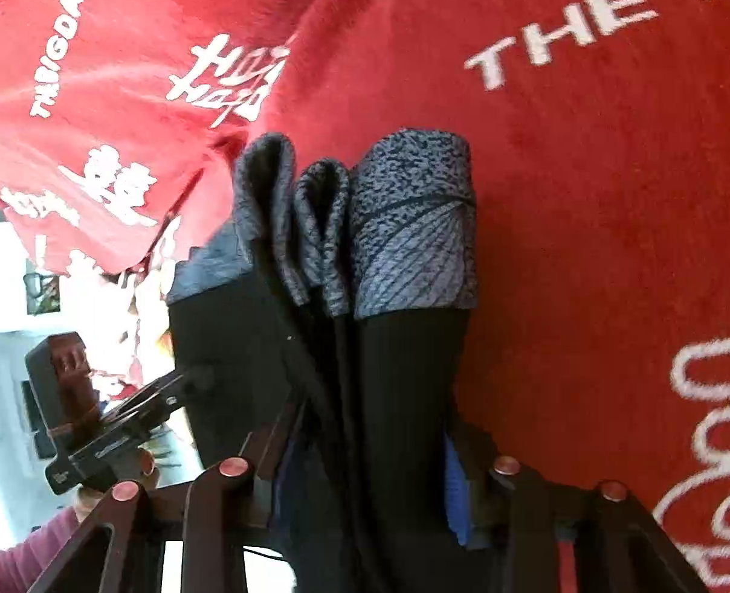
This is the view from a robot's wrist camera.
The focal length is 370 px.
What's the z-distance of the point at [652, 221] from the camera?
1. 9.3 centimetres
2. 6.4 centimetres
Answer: 1.
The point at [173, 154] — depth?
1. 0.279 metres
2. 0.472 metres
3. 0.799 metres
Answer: 2.
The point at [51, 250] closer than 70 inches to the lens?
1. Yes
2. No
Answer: 1.
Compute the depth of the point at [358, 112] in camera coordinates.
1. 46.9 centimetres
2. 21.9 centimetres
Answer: 2.
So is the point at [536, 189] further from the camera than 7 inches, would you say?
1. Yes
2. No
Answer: 2.
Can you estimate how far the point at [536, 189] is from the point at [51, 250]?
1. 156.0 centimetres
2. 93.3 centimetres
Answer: 1.
